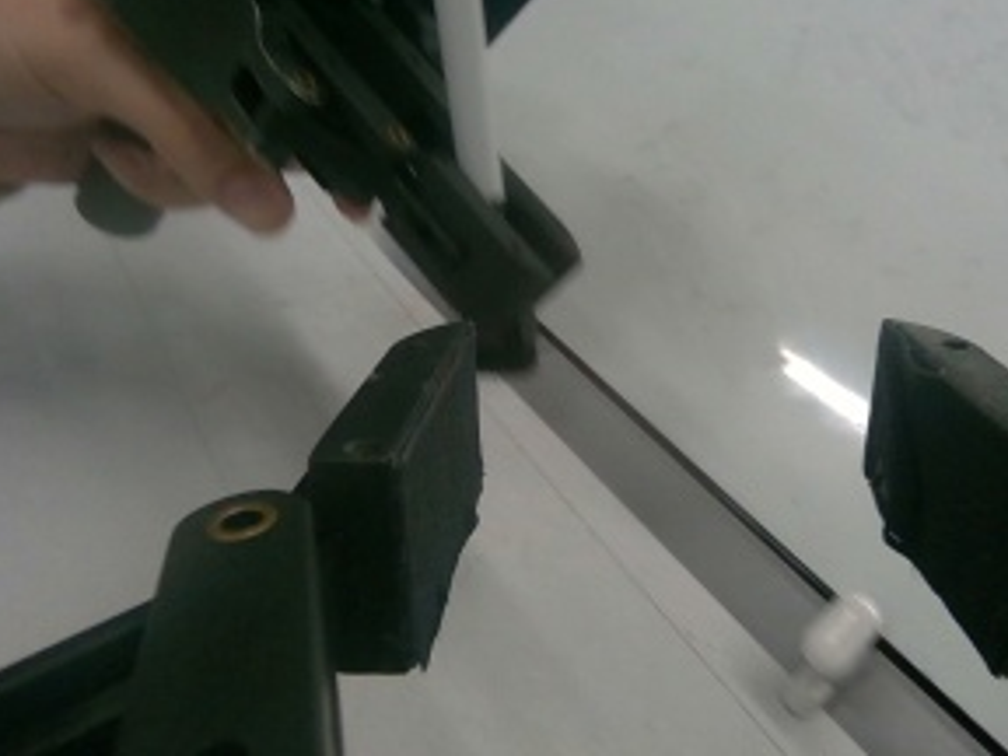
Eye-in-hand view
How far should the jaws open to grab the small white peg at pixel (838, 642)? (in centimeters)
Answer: 1.5 centimeters
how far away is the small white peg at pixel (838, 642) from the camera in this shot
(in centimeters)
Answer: 19.4 centimeters
